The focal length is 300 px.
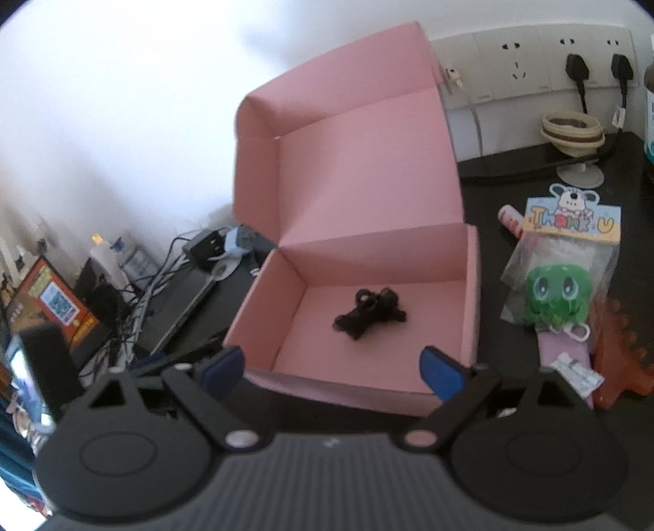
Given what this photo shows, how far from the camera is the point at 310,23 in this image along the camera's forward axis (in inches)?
10.28

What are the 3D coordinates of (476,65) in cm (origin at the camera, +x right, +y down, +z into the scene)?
(17.2, -24.7, 25.6)

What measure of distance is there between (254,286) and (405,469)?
223mm

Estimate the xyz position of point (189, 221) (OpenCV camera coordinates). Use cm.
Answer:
(-26.7, -10.9, 53.0)

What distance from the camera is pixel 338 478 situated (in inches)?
1.76

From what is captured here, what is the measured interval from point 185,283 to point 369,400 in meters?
0.37

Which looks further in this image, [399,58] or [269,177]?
[269,177]

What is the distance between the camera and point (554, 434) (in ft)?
0.15

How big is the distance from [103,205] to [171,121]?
0.31 meters

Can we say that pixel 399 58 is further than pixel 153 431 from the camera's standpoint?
Yes

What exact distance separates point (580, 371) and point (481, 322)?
8.6cm

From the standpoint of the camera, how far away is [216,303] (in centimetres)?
38.0

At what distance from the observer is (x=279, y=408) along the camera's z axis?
23.1 centimetres

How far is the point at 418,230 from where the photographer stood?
0.21 m

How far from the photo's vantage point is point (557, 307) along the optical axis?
152 mm

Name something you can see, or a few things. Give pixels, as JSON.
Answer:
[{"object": "open pink box", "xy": [470, 286]}]

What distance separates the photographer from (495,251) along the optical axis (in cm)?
23.3

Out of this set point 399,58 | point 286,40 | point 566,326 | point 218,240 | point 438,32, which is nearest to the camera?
point 566,326
